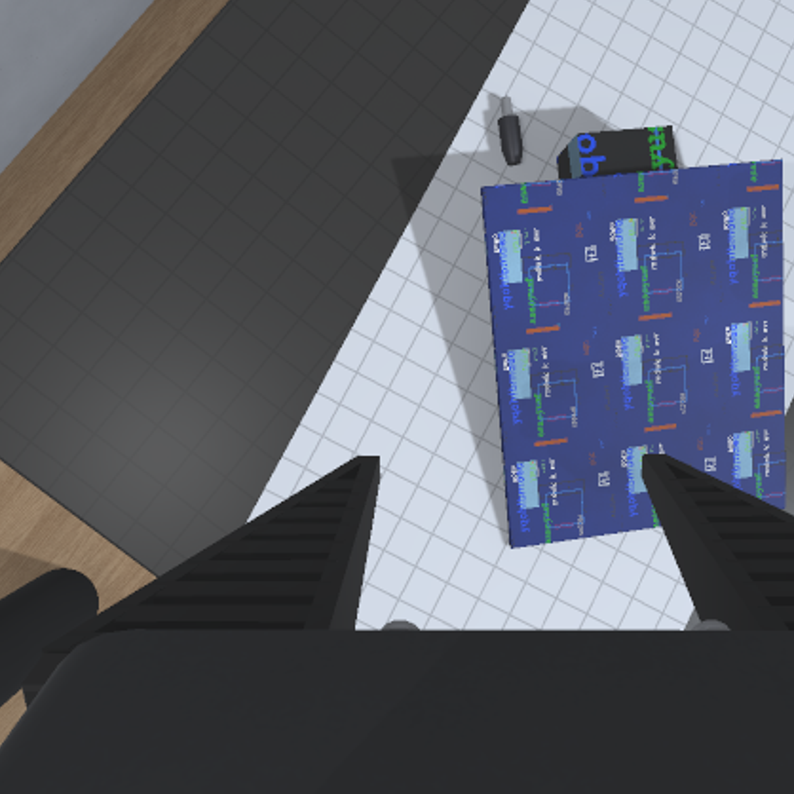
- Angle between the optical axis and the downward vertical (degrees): 3 deg
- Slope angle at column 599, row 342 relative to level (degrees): 13 deg
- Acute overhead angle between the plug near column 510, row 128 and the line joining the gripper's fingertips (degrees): 83 deg
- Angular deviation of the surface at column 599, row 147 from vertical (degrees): 90 deg
